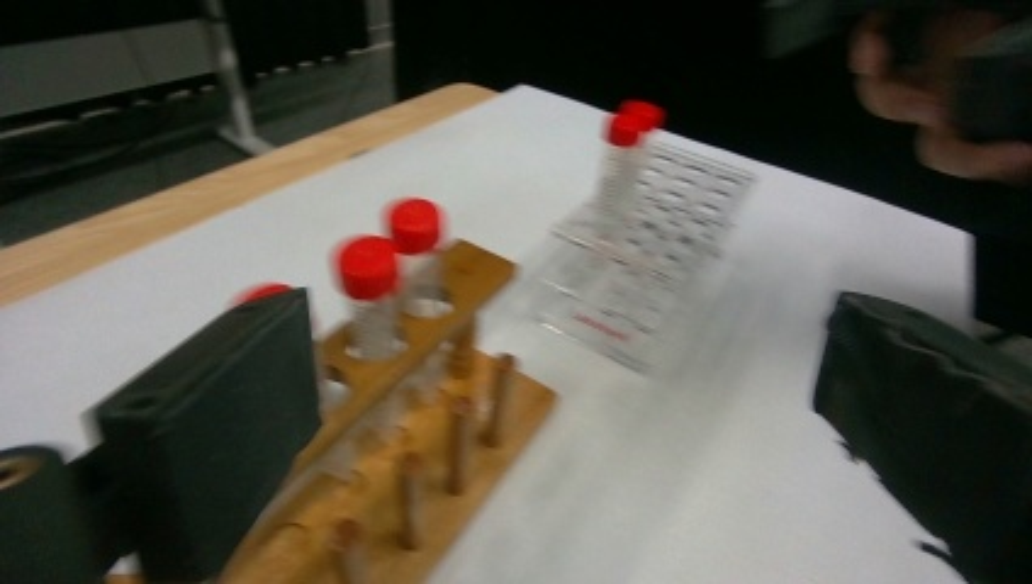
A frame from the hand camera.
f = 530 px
Which side of the frame, left or right, is free of the light wooden test-tube rack at pixel 303,546? right
If this image were projected onto a see-through screen, is the light wooden test-tube rack at pixel 303,546 on the right or left for viewers behind the screen? right
